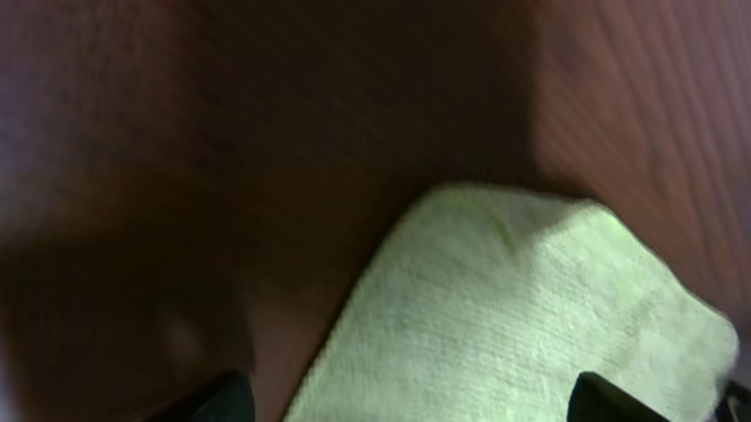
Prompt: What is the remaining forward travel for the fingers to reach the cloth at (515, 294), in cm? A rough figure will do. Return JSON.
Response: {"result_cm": 6}

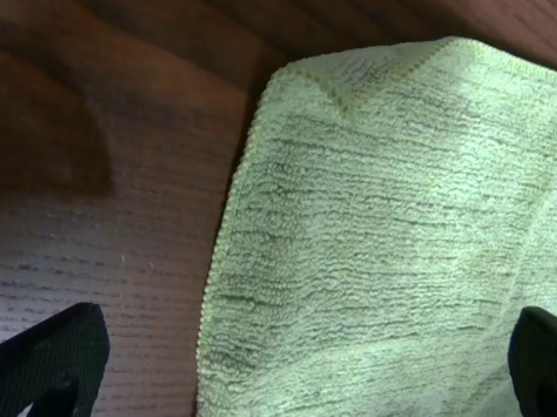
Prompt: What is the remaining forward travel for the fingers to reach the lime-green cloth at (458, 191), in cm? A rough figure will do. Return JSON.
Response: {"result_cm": 8}

